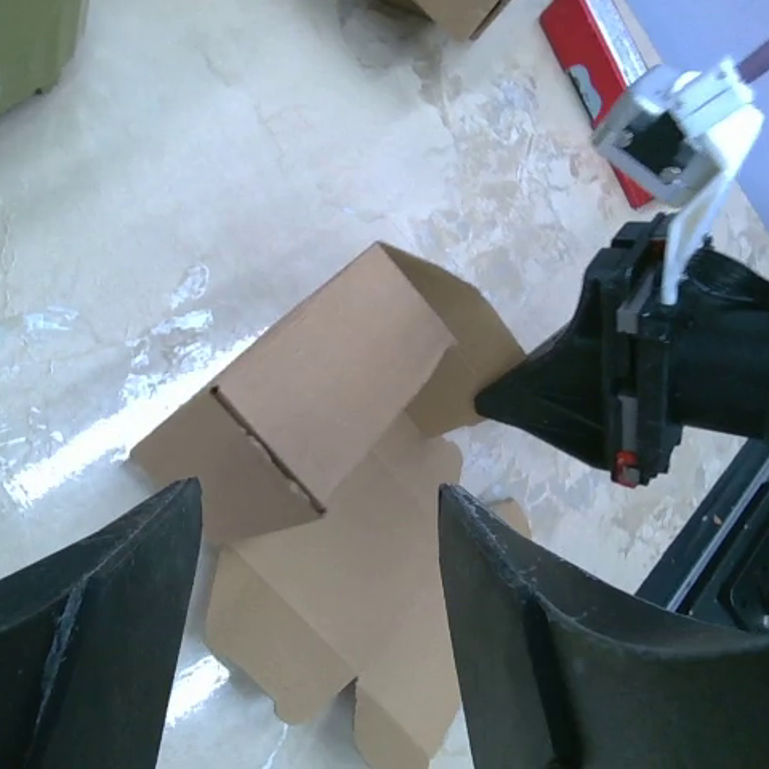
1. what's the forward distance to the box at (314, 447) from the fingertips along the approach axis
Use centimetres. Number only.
6
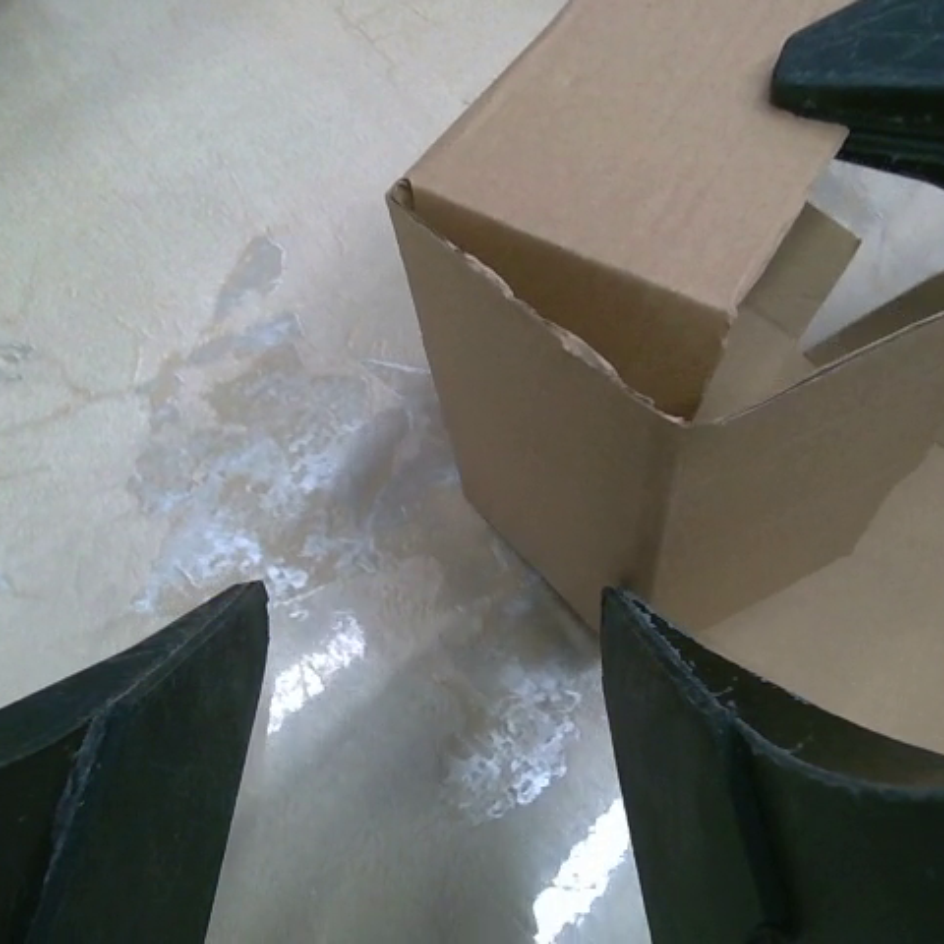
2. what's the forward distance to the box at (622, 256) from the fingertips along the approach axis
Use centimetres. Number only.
2
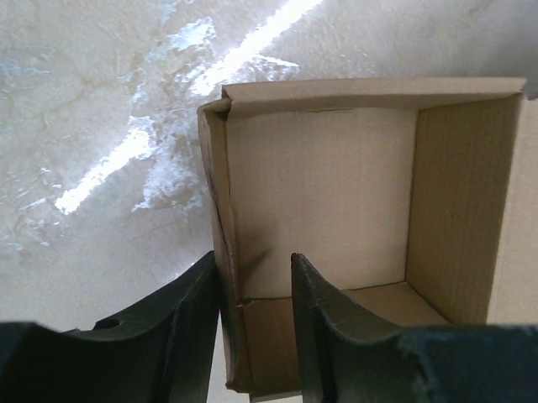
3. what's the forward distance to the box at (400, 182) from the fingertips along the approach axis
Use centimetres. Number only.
4
